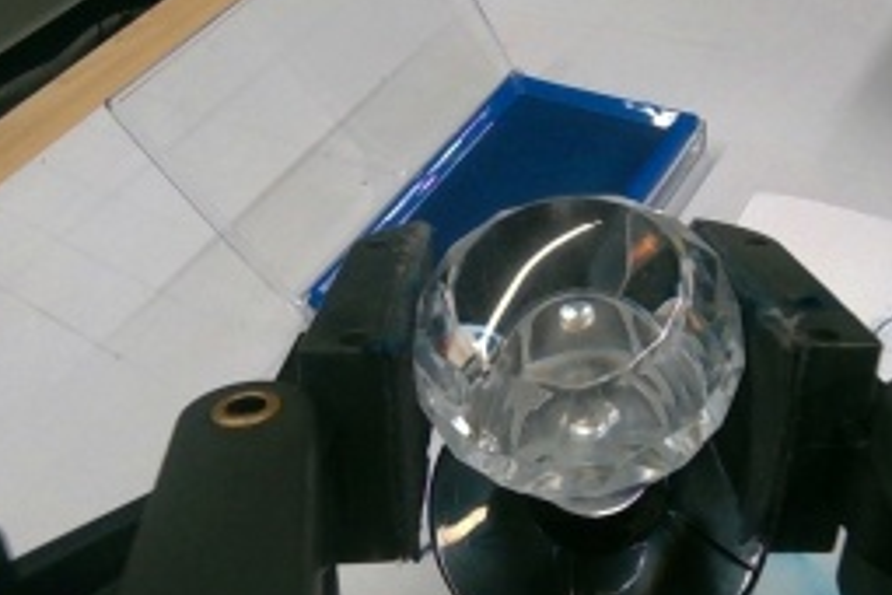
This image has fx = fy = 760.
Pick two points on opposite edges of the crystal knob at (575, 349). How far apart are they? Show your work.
True size ≈ 3.9 cm
Endpoints: (521, 489), (632, 205)
Size in pixels = √((632 − 521)² + (489 − 205)²) = 305 px
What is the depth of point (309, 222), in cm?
30.7
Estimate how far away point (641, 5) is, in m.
0.36
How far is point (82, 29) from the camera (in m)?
1.69
